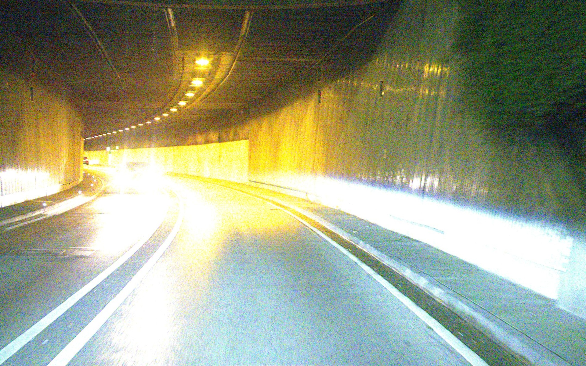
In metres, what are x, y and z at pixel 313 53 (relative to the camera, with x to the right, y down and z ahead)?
(0.69, -3.82, 31.99)

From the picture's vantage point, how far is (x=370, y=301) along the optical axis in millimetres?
11837

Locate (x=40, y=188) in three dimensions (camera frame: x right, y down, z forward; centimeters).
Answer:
(-831, 30, 3469)

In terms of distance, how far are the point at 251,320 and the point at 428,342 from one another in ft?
6.35

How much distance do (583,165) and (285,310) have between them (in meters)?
3.38

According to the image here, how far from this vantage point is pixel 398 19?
22362 millimetres

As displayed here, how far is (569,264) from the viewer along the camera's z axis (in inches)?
397

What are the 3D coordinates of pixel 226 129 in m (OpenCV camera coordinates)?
(-4.72, -3.67, 76.98)

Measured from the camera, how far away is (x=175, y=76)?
133 ft

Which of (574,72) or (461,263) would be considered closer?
(574,72)

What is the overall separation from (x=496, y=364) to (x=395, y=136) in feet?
46.1

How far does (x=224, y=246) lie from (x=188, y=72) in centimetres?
2142

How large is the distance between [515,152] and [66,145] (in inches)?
1234

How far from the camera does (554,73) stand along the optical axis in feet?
29.5

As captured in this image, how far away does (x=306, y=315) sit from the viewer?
10691 millimetres

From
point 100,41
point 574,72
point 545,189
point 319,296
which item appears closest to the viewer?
point 574,72

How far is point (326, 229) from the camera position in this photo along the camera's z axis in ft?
80.4

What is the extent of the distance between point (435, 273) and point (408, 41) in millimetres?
7968

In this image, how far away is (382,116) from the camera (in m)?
23.9

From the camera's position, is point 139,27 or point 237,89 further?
point 237,89

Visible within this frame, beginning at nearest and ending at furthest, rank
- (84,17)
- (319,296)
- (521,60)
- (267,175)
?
1. (521,60)
2. (319,296)
3. (84,17)
4. (267,175)

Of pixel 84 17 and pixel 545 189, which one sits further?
pixel 84 17

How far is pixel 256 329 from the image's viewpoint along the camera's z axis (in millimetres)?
9661
